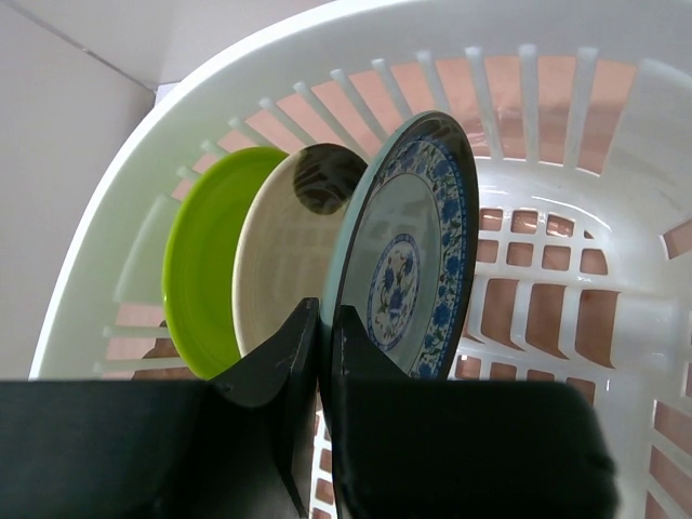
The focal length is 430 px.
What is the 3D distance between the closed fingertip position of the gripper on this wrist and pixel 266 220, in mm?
68

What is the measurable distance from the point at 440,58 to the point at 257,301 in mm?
138

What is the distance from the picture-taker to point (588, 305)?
0.222 m

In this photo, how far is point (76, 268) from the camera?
23.4 cm

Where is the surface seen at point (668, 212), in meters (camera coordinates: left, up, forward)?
(-0.158, 0.025, 0.205)

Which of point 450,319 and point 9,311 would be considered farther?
point 9,311

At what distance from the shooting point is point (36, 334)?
415 mm

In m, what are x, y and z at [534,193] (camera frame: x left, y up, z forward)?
(-0.123, 0.046, 0.275)

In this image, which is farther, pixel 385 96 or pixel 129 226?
pixel 129 226

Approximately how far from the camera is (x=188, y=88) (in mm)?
212

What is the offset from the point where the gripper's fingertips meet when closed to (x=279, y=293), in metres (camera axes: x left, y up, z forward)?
(0.027, 0.001, 0.064)

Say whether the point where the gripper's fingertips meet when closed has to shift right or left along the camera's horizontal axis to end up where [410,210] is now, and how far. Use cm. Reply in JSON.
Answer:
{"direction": "right", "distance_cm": 3.5}

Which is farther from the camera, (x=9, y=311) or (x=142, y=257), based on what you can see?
(x=9, y=311)

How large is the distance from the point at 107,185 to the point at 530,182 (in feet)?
0.827

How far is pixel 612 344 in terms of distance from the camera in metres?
0.212

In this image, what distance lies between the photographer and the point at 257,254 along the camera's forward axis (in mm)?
195

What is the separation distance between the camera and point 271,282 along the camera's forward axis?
20.7cm

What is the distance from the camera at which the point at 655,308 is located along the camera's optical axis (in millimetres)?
203

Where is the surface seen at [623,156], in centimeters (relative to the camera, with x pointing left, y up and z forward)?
(-13.7, 5.3, 20.8)

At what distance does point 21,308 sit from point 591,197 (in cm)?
49.0

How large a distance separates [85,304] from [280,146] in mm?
147

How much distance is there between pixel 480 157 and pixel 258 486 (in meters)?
0.255

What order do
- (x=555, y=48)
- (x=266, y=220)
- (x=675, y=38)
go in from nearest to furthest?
(x=675, y=38)
(x=555, y=48)
(x=266, y=220)

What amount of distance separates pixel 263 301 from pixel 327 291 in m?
0.088

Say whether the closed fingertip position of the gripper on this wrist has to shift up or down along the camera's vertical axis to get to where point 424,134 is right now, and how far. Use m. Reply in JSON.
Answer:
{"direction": "up", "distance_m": 0.067}

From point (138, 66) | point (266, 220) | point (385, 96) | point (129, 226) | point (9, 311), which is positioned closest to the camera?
point (266, 220)

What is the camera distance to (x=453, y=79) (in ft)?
0.658
